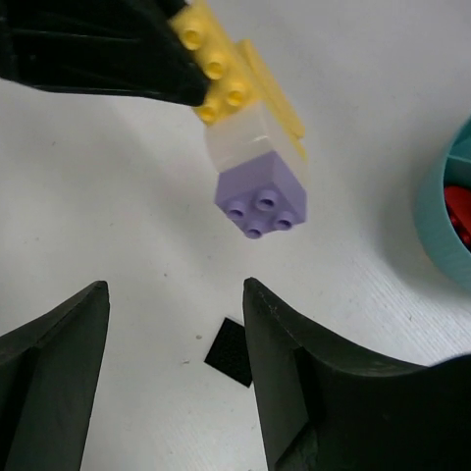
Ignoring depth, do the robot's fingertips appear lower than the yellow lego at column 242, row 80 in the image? yes
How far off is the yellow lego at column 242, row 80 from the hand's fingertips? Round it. 10 cm
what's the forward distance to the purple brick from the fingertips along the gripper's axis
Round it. 4 cm
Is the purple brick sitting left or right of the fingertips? right
